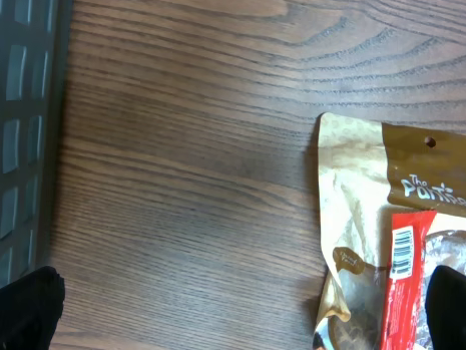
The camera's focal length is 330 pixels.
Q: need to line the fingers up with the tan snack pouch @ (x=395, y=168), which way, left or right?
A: Right.
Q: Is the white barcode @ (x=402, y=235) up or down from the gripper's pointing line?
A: Down.
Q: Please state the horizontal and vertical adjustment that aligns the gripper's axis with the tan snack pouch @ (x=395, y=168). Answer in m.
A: Right: 0.10 m, down: 0.02 m.
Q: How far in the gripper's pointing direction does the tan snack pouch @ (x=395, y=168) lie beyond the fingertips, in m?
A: 0.12 m.
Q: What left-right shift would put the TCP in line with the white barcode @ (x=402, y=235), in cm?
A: Right: 10 cm.
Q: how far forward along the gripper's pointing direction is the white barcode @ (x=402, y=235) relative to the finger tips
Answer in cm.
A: 9 cm.
